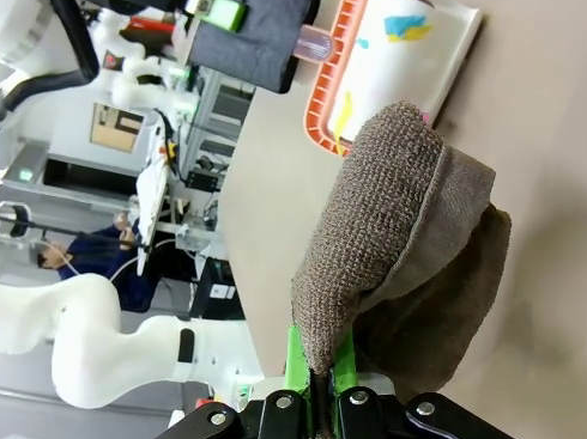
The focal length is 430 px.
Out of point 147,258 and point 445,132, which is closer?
point 445,132

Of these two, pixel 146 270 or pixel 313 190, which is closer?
pixel 313 190

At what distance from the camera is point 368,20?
265 millimetres

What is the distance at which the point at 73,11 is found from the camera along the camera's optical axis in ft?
1.124

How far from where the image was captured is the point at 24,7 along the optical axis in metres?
0.323

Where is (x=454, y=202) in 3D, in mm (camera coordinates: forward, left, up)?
(124, -48, 5)

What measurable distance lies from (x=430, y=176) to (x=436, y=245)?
0.021 m

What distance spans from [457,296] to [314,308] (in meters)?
0.066

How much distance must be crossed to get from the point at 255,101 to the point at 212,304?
1.609 meters

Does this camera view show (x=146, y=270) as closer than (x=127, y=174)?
Yes

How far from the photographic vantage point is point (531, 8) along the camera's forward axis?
0.232 m

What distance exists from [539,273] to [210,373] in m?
0.597

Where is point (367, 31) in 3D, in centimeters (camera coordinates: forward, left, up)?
(26.7, -4.8, 12.4)

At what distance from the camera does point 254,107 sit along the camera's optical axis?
2.339ft

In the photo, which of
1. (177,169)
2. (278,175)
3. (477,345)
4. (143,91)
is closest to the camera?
(477,345)

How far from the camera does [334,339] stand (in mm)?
121

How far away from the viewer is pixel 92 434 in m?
2.664

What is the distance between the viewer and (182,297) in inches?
126.13

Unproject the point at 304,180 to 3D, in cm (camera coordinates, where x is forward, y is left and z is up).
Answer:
(48.8, -1.3, 4.4)

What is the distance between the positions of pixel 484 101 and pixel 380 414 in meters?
0.235

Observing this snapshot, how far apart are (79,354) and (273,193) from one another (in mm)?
354

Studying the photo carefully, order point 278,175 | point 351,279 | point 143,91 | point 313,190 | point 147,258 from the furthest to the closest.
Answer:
point 147,258
point 143,91
point 278,175
point 313,190
point 351,279

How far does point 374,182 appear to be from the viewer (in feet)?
0.400
